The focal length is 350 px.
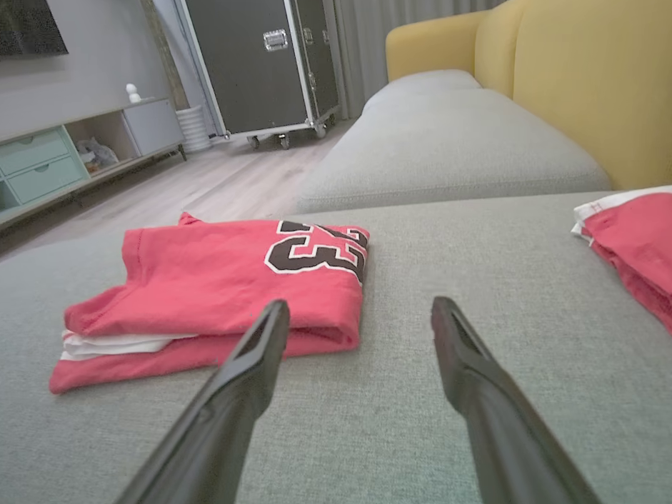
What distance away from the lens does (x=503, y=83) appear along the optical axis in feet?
4.801

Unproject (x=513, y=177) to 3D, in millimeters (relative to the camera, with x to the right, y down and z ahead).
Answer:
(279, -118, 549)

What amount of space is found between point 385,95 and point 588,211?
172.0 cm

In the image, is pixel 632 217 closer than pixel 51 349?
Yes

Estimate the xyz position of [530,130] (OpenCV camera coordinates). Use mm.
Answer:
(392, -246, 706)

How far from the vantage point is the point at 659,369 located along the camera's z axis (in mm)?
162

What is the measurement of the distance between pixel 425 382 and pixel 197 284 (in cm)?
17.1

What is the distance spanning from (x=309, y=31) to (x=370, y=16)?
2.815 ft

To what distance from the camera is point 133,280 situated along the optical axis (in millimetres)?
299

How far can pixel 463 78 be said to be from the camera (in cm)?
181.1

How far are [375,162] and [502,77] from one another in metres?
1.159

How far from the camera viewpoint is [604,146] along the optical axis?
1.947 ft

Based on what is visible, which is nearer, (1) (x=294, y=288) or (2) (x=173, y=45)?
(1) (x=294, y=288)

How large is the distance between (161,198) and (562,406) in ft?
7.471

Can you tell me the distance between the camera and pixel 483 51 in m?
1.942

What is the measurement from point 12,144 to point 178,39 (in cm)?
204.4

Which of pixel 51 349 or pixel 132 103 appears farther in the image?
pixel 132 103

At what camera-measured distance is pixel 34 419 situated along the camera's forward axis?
0.218m

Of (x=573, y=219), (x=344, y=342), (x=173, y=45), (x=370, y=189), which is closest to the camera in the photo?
(x=344, y=342)

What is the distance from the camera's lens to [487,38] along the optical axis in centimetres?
182.3

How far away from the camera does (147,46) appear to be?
3073 mm

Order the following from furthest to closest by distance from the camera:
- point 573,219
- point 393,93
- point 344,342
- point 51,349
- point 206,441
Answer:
point 393,93 → point 573,219 → point 51,349 → point 344,342 → point 206,441

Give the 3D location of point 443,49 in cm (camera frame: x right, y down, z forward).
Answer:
(71.0, -133.6, 238.5)
